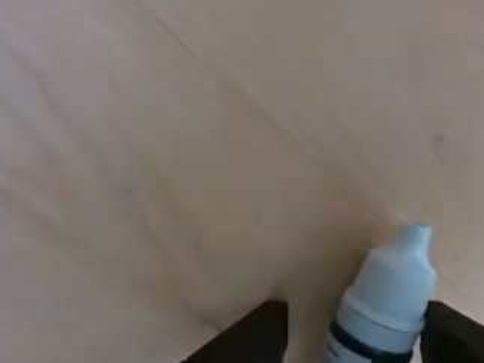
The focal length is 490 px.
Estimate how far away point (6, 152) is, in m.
0.088
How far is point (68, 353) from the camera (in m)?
0.101
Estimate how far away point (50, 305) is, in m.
0.098
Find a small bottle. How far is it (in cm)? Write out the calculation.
Position in the image: (373, 342)
Edge pixels: (334, 316), (412, 347)
Size in the image = sqrt((412 - 334)^2 + (347 - 316)^2) = 84 px
Physical size ≈ 1.7 cm
Distance = focal length * physical size / size in the image = 490 * 1.7 / 84 = 9.9 cm
